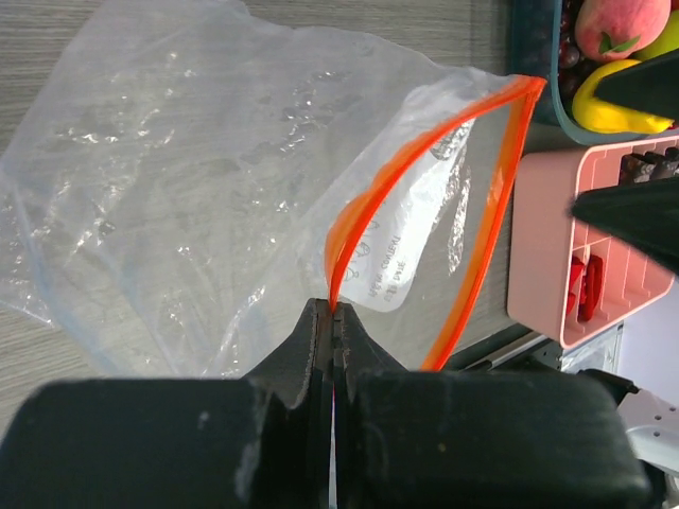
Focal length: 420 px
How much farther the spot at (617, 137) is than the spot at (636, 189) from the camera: 29.8 cm.
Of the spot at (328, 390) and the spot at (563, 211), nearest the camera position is the spot at (328, 390).
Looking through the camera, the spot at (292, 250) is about 35.6 cm away.
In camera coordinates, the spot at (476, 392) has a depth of 3.4 cm.
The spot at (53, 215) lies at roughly 26.2 cm from the camera.
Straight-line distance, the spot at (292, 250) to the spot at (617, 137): 39.3 cm.
